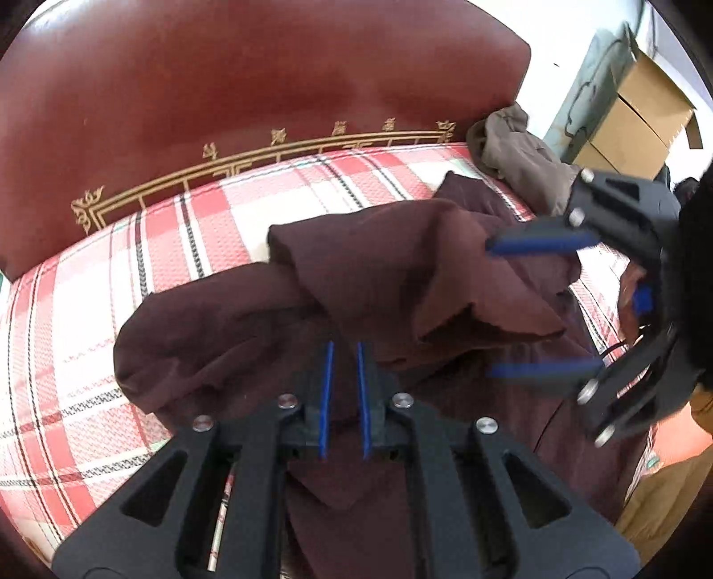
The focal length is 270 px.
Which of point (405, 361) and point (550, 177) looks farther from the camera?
point (550, 177)

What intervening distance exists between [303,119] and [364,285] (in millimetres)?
204

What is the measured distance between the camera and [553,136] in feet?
1.984

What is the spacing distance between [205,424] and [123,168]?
253 millimetres

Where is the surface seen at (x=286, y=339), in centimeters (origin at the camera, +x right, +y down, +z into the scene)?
(-3.7, 3.2, 16.1)

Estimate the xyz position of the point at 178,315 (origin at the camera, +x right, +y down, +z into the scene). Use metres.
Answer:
(-0.100, 0.017, 0.141)

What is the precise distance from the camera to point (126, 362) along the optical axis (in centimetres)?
12.2

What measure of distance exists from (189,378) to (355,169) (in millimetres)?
261

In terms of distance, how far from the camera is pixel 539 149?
1.256 feet

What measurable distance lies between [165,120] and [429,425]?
281 millimetres

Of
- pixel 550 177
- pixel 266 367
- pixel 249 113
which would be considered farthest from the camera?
pixel 550 177

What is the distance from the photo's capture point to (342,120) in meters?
0.273

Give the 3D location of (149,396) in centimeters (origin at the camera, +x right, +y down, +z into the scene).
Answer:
(-11.4, 6.4, 12.0)

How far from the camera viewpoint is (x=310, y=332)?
0.547 ft

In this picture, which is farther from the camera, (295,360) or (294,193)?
(294,193)

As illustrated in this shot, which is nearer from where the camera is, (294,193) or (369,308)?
(369,308)

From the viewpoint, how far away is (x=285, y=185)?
10.11 inches

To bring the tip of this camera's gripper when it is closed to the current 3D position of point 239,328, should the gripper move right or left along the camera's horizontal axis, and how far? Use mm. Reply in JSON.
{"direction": "left", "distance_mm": 64}

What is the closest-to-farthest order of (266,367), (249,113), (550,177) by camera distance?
(266,367) → (249,113) → (550,177)

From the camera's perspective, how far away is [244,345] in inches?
5.89

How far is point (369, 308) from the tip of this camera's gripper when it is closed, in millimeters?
42

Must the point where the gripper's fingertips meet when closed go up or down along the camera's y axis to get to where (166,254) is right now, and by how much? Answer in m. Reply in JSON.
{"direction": "up", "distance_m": 0.061}

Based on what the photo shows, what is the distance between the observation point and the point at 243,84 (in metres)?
0.186

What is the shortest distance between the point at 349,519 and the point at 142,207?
1.052 feet

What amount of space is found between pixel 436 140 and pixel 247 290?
14.44 inches

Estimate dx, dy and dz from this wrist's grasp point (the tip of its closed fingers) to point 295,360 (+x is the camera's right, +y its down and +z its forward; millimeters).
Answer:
(-30, 9, 25)

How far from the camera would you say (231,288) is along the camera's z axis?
0.520ft
